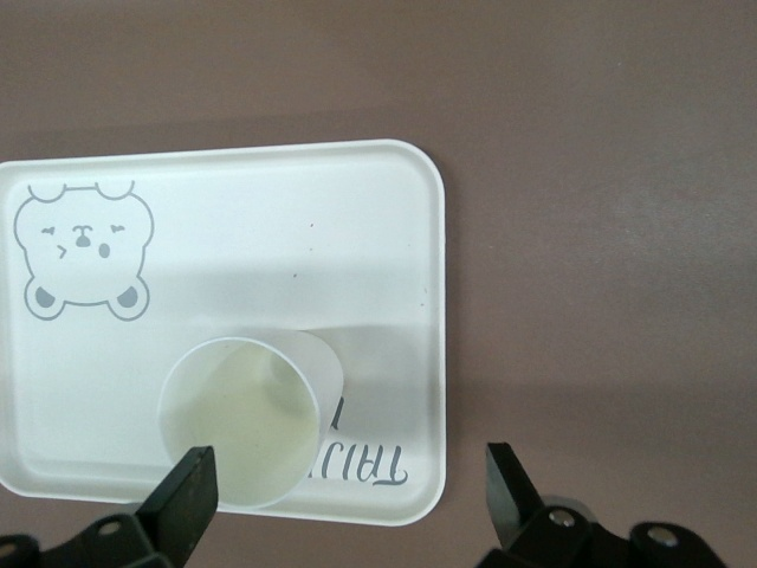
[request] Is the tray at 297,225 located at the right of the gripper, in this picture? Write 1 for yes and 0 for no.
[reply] 0
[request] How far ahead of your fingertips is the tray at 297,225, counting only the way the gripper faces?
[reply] It's 12.2 cm.
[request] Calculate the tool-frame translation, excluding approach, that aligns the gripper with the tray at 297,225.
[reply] The gripper should go 3.8 cm to the left and 8.3 cm up.
